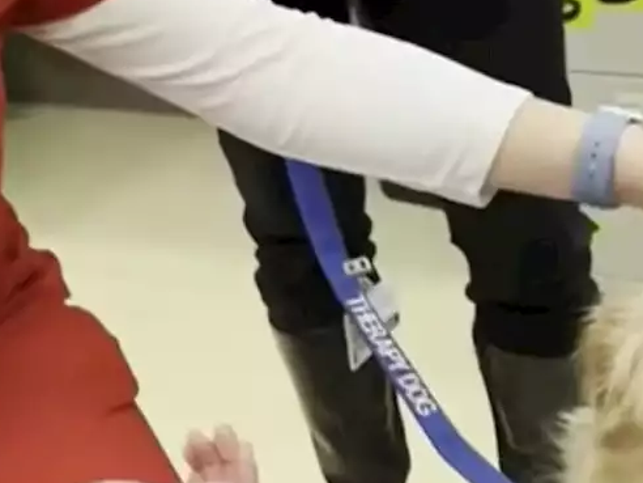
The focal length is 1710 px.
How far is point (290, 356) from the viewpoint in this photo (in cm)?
177

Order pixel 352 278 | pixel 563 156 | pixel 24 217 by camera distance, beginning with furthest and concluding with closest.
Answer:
pixel 24 217
pixel 352 278
pixel 563 156

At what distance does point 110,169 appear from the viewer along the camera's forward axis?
3.18 metres

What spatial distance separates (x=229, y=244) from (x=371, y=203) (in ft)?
0.90

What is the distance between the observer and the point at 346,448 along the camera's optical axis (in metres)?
1.82

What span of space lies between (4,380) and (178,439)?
106 cm

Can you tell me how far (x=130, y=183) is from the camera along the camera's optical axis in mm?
3110

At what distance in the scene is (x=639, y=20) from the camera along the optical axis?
7.73ft

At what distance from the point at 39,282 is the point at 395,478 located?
66cm

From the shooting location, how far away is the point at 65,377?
126 cm

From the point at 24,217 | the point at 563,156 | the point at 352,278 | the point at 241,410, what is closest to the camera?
the point at 563,156

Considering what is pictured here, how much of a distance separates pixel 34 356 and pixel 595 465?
447 mm

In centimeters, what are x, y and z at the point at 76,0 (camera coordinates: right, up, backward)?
(-18, 17, -125)

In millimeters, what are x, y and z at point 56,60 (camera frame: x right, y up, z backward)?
(-535, 365, -3507)

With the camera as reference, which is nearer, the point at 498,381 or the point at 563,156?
the point at 563,156

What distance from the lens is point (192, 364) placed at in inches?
97.2

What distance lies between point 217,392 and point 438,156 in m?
1.22

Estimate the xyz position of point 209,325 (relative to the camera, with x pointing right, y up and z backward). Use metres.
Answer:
(-0.17, -0.13, -2.58)

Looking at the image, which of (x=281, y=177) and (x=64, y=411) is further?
(x=281, y=177)

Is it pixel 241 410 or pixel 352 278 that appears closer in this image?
pixel 352 278

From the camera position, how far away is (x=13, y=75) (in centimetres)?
358

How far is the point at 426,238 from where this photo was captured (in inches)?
109

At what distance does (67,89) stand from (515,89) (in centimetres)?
238
